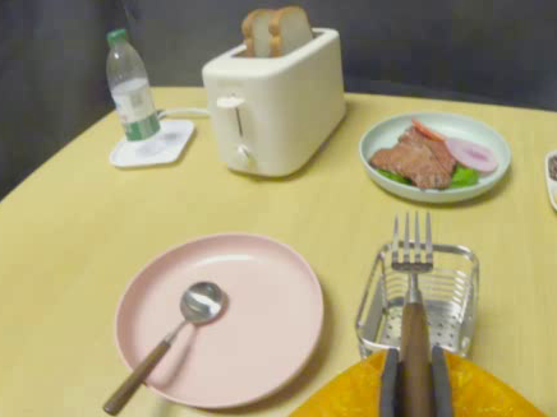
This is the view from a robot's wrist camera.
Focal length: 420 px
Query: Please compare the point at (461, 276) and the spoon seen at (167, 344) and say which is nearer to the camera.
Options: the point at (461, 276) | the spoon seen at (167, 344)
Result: the point at (461, 276)
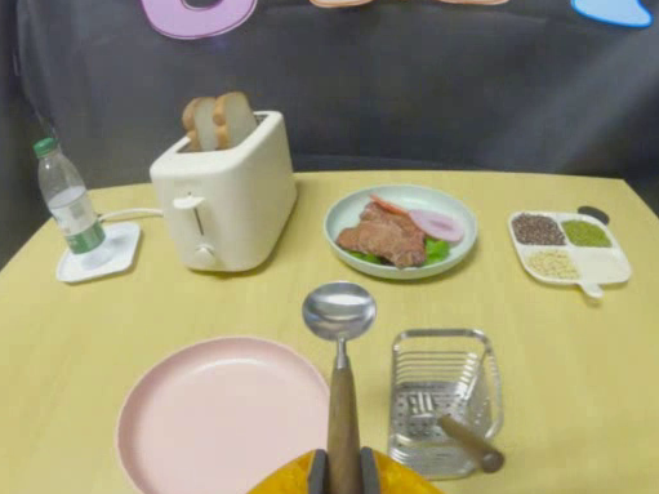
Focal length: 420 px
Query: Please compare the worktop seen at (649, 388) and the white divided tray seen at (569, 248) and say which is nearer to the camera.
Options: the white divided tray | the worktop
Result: the worktop
